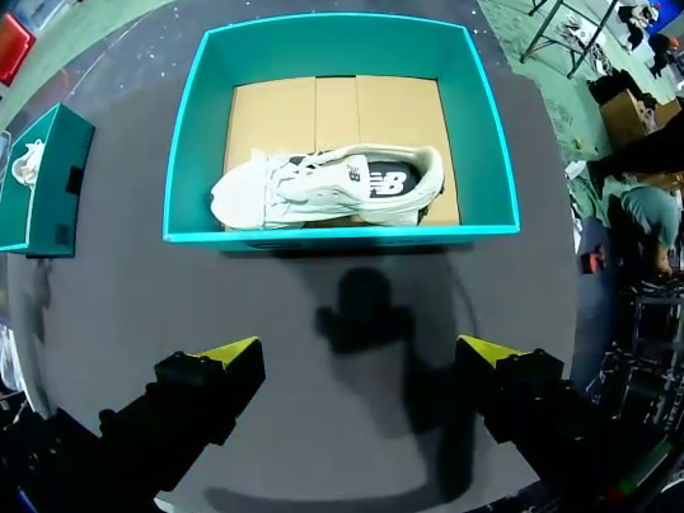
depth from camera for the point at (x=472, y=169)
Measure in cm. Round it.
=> 32 cm.
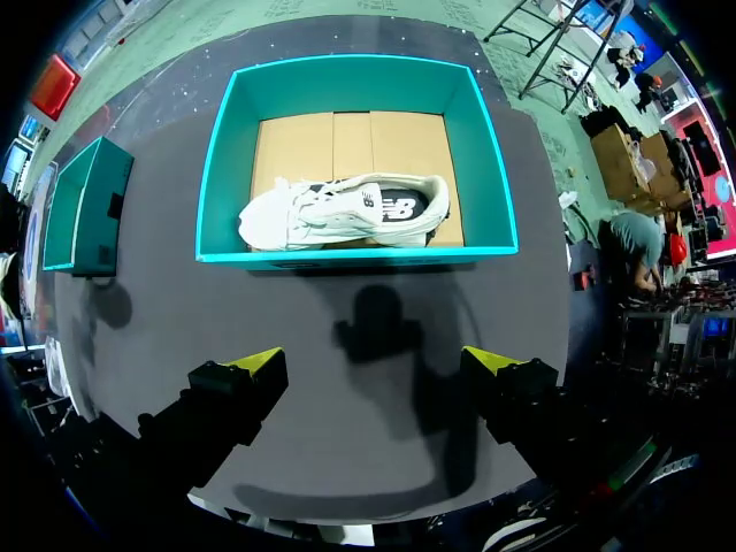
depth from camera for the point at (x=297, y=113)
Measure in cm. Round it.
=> 37 cm.
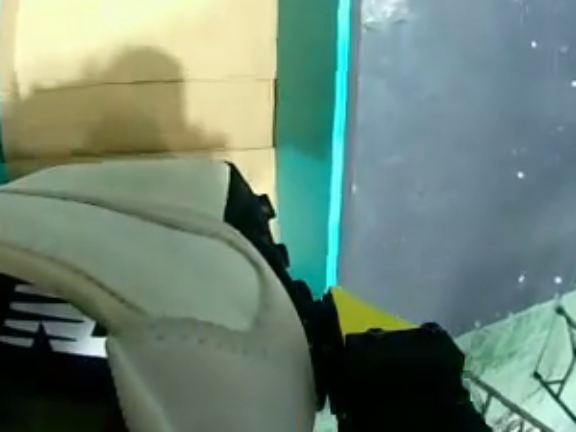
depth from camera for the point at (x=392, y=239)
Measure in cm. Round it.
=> 130 cm.
